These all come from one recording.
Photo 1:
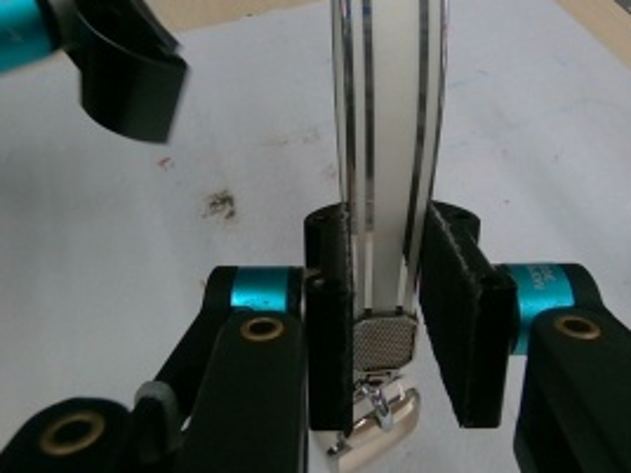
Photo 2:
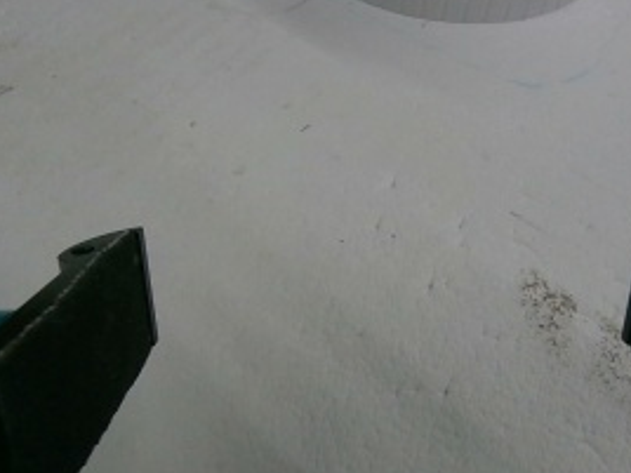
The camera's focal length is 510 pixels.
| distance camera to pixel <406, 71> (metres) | 0.218 |
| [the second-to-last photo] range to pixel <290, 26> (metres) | 0.415 |
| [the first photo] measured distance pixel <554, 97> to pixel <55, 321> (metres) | 0.363 |
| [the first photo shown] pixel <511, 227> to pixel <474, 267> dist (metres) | 0.252 |
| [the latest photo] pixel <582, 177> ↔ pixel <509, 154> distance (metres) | 0.027 |
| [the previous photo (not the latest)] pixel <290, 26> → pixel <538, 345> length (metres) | 0.399 |
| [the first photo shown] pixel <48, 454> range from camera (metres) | 0.049 |
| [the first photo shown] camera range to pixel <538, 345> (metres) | 0.066 |
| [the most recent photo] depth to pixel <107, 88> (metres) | 0.213 |
